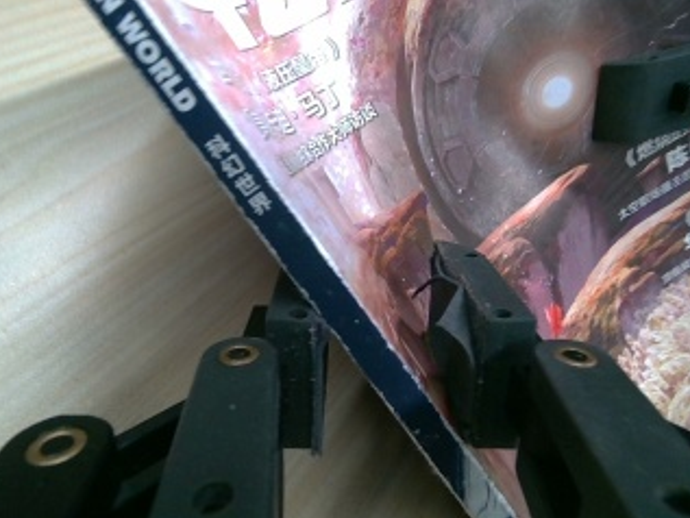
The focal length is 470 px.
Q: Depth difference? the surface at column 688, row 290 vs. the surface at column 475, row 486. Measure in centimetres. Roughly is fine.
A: About 7 centimeters.
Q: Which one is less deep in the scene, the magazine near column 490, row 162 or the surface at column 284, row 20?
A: The surface at column 284, row 20.
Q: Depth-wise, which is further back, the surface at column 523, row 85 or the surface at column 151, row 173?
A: The surface at column 151, row 173.
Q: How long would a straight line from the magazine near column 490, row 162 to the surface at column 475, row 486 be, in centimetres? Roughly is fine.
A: About 9 centimeters.
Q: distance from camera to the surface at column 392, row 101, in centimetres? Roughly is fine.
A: About 12 centimeters.
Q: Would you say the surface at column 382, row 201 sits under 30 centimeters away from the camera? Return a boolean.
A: True
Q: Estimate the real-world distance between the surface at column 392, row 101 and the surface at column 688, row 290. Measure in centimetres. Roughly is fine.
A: About 13 centimeters.
